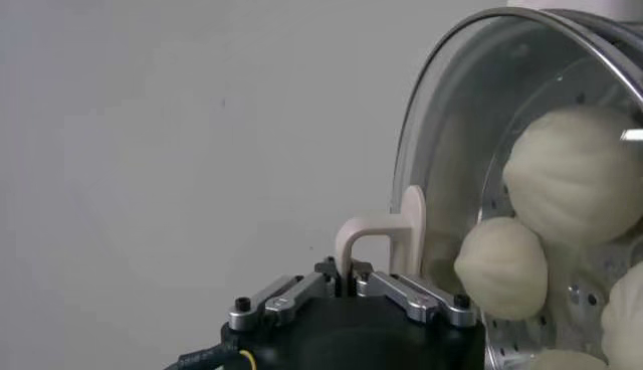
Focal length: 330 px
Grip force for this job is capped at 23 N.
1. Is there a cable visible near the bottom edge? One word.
Yes
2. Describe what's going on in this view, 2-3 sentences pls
A black gripper with metal linkages is at an off-white handle next to a clear, metal-rimmed lid. Several pale, pleated buns sit on a perforated metal surface on the right. The left side is mostly a plain grey background.
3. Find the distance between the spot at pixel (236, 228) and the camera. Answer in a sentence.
Relative to the camera, the spot at pixel (236, 228) sits at a depth of 53.2 cm.
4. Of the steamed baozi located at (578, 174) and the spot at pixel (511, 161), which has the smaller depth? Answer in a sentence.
Of the spot at pixel (511, 161) and the steamed baozi located at (578, 174), the one nearer the lens is the steamed baozi located at (578, 174).
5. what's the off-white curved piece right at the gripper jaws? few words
A handle
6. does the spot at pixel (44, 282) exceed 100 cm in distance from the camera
No
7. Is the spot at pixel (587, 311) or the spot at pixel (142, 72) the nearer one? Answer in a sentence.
Of the spot at pixel (587, 311) and the spot at pixel (142, 72), the camera is closer to the spot at pixel (587, 311).
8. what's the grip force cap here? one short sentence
The grip force cap is 23 N.
